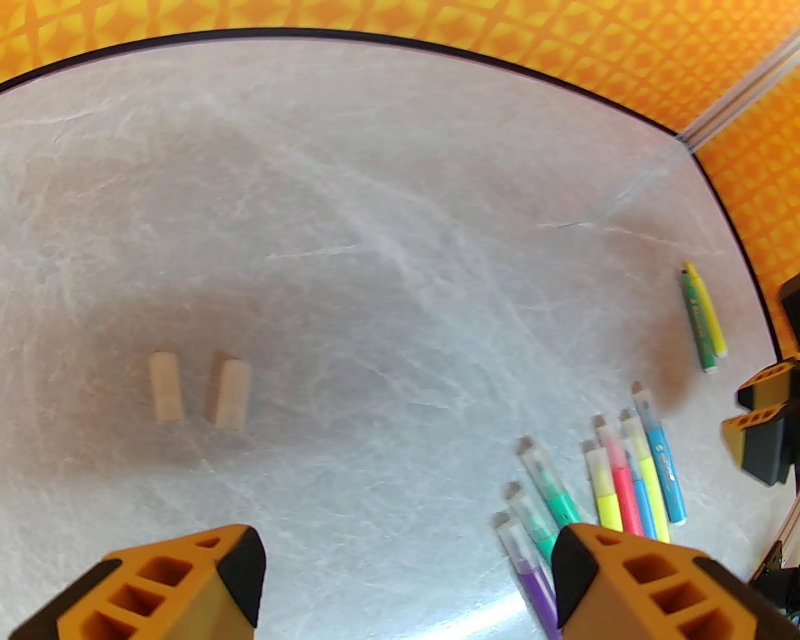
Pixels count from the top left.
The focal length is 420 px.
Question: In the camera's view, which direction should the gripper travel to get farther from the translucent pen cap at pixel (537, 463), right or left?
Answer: Left.

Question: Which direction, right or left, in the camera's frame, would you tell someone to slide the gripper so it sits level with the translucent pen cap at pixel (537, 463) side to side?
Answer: Right.

